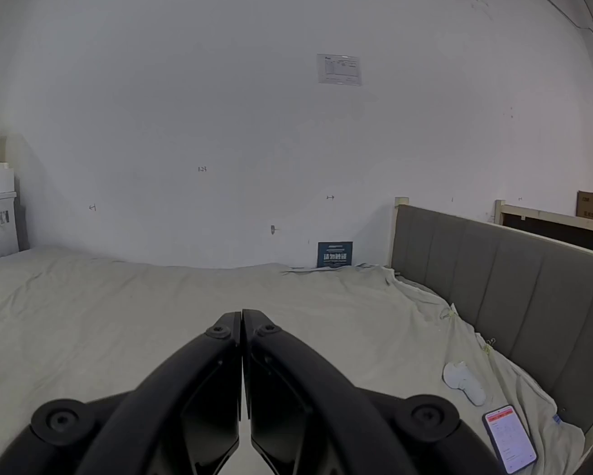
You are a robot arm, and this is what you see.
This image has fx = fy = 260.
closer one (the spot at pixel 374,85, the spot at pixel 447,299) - The spot at pixel 447,299
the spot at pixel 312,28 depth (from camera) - 1018 millimeters
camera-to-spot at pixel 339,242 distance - 1277 millimeters
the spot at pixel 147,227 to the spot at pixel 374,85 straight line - 1365 millimeters
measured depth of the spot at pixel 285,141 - 1138 millimeters
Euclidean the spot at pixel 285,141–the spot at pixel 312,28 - 635 millimeters
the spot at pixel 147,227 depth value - 1136 millimeters
